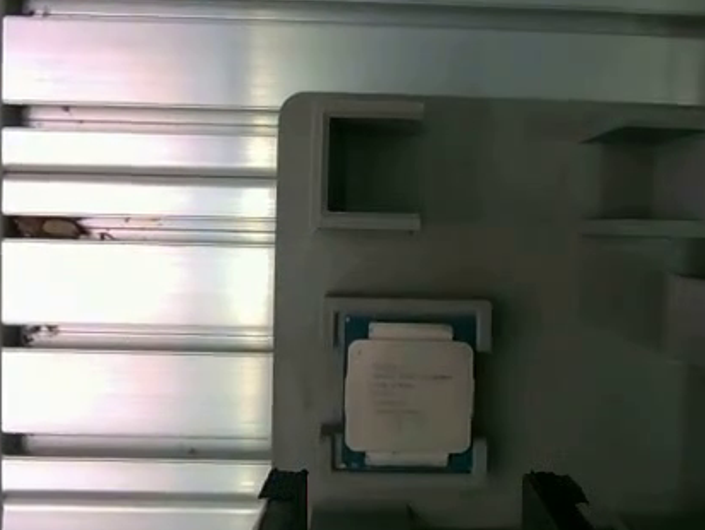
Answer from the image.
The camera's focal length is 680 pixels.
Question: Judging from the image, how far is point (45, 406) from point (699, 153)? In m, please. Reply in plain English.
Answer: About 0.241m.

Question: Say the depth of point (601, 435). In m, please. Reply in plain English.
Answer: Around 0.244m.

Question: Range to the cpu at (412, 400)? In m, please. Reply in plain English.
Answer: Roughly 0.228m from the viewpoint.

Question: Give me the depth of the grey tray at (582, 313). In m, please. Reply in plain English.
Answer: It's about 0.241m away.

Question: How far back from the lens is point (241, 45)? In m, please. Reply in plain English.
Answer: 0.240m, roughly.

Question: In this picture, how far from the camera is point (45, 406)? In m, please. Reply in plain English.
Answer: Roughly 0.252m.

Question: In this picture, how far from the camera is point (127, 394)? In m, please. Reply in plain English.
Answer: About 0.251m.

